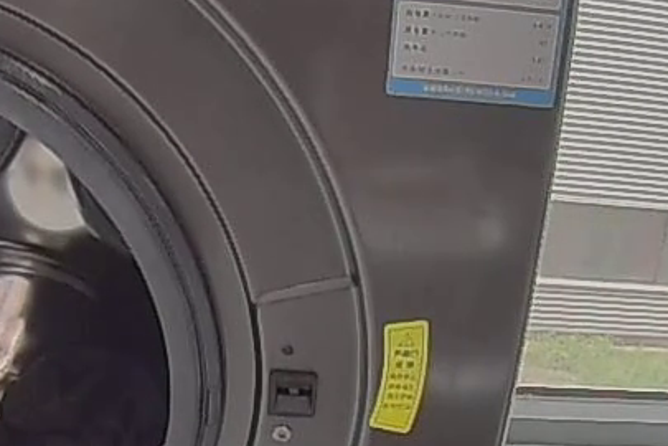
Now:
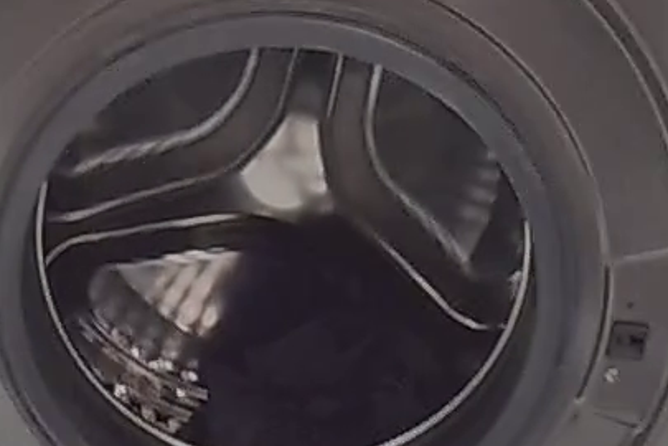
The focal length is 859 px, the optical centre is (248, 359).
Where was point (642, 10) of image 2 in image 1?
out of view
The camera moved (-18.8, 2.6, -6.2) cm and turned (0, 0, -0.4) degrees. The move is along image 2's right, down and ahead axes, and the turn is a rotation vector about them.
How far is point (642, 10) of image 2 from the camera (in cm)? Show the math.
In image 1: out of view, so can't triangulate
Estimated depth ≈ 36.6 cm
